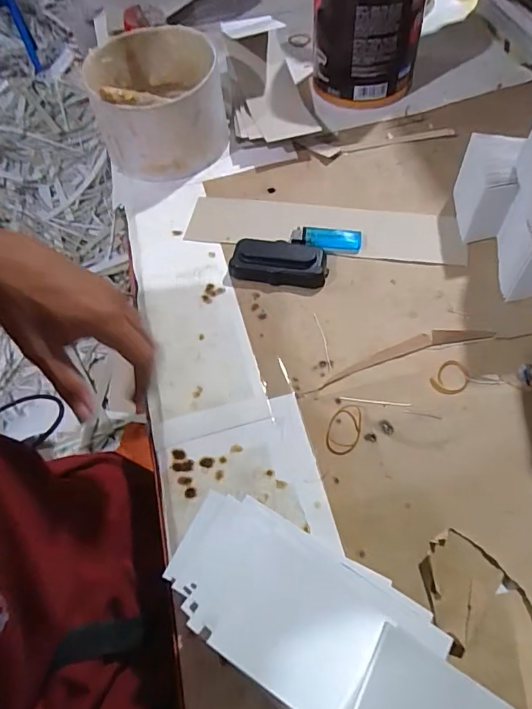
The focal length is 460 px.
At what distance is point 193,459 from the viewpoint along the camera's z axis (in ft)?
1.377

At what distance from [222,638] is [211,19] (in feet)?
3.132

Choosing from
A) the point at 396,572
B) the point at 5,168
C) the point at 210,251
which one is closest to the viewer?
the point at 396,572

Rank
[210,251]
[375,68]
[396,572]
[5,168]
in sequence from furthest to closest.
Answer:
[5,168] → [375,68] → [210,251] → [396,572]

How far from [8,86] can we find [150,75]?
158.2 centimetres

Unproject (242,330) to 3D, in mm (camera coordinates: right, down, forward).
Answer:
(-25, -25, 484)

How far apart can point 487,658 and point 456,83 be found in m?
0.720

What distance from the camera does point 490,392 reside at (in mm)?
436

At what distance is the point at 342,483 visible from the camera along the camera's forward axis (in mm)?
401

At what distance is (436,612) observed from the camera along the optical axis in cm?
34.2

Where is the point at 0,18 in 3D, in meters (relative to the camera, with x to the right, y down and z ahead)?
(-1.231, -1.558, 2.122)

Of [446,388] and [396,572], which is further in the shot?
[446,388]

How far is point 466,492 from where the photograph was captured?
1.272 feet

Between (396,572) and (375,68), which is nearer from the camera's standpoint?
(396,572)

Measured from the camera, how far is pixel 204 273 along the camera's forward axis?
0.531 m

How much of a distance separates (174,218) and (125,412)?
0.785 metres

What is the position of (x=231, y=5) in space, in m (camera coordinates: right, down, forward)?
(-0.060, -0.614, 0.805)

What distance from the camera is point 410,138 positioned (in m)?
0.625

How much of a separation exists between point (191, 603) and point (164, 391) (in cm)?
20.4

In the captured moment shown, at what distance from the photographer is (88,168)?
1.563 metres

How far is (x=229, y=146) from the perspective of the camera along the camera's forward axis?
0.650 metres

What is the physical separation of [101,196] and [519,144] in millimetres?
1367

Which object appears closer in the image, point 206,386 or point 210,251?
point 206,386
